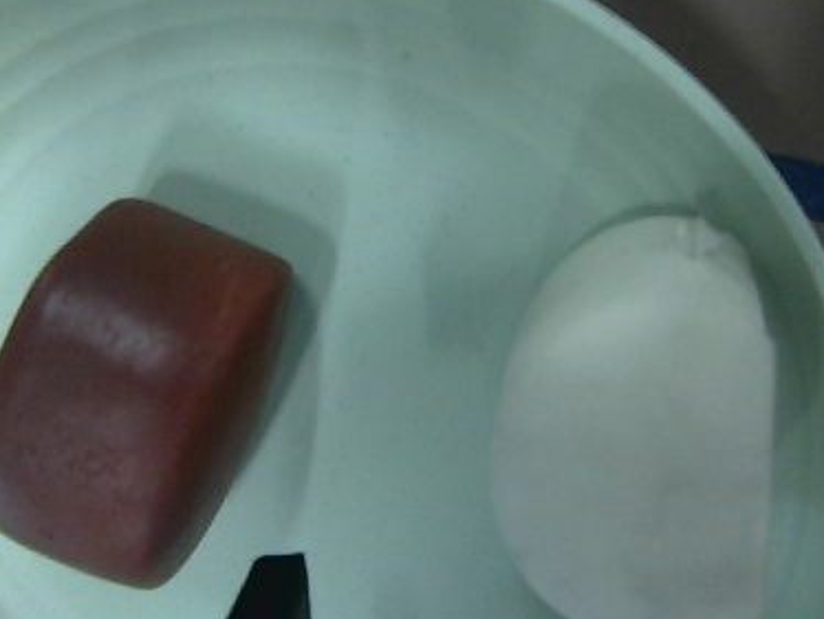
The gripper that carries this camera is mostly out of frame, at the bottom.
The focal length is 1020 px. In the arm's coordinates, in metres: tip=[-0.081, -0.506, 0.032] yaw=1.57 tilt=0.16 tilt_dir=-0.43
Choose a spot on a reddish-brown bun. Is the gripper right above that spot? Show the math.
Reddish-brown bun: at (128, 384)
Spot straight below the gripper: (578, 589)
Gap right in the image ≈ -0.067 m
Gap up in the image ≈ 0.036 m
Image right, in the arm's axes = (cos(yaw), sin(yaw)) = (cos(1.57), sin(1.57)) = (0.001, 1.000)
Image up, in the arm's axes = (-sin(yaw), cos(yaw)) = (-1.000, 0.001)
Move = gap right × image right + gap up × image up = -0.067 × (0.001, 1.000) + 0.036 × (-1.000, 0.001) = (-0.036, -0.067) m
New position = tip + move = (-0.081, -0.506) + (-0.036, -0.067) = (-0.117, -0.573) m
Length of the move = √((-0.036)² + (-0.067)²) = 0.076 m
Lined up (within 0.02 m)? 0.076 ≥ 0.02, so no
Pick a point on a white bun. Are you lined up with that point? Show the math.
White bun: at (637, 430)
Spot straight below the gripper: (578, 589)
Gap right in the image ≈ 0.009 m
Gap up in the image ≈ 0.027 m
Image right, in the arm's axes = (cos(yaw), sin(yaw)) = (cos(1.57), sin(1.57)) = (0.001, 1.000)
Image up, in the arm's axes = (-sin(yaw), cos(yaw)) = (-1.000, 0.001)
Move = gap right × image right + gap up × image up = 0.009 × (0.001, 1.000) + 0.027 × (-1.000, 0.001) = (-0.027, 0.009) m
New position = tip + move = (-0.081, -0.506) + (-0.027, 0.009) = (-0.108, -0.497) m
Length of the move = √((-0.027)² + 0.009²) = 0.028 m
Lined up (within 0.02 m)? 0.028 ≥ 0.02, so no
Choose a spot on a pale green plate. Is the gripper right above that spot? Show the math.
Pale green plate: at (384, 47)
Spot straight below the gripper: (578, 589)
Gap right in the image ≈ -0.032 m
Gap up in the image ≈ 0.082 m
Image right, in the arm's axes = (cos(yaw), sin(yaw)) = (cos(1.57), sin(1.57)) = (0.001, 1.000)
Image up, in the arm's axes = (-sin(yaw), cos(yaw)) = (-1.000, 0.001)
Move = gap right × image right + gap up × image up = -0.032 × (0.001, 1.000) + 0.082 × (-1.000, 0.001) = (-0.082, -0.032) m
New position = tip + move = (-0.081, -0.506) + (-0.082, -0.032) = (-0.163, -0.538) m
Length of the move = √((-0.082)² + (-0.032)²) = 0.088 m
Lined up (within 0.02 m)? 0.088 ≥ 0.02, so no
